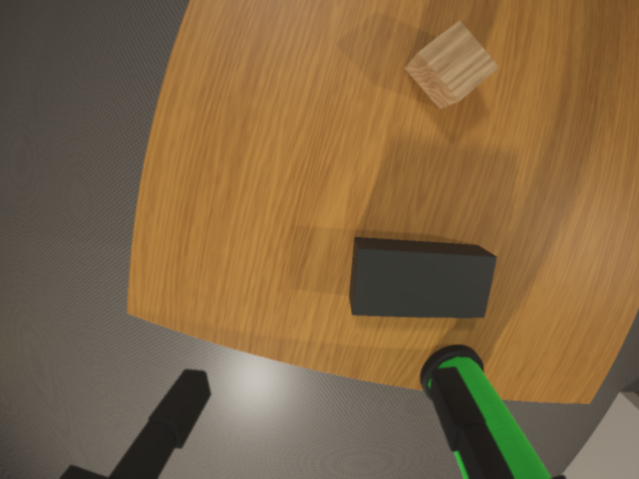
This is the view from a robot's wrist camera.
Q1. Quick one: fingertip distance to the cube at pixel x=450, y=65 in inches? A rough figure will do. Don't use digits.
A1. twelve inches

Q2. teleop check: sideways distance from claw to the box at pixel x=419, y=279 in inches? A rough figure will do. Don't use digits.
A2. right: four inches

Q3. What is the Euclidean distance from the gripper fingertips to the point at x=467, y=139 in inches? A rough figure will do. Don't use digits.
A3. fourteen inches

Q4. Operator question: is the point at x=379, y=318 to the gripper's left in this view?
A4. no

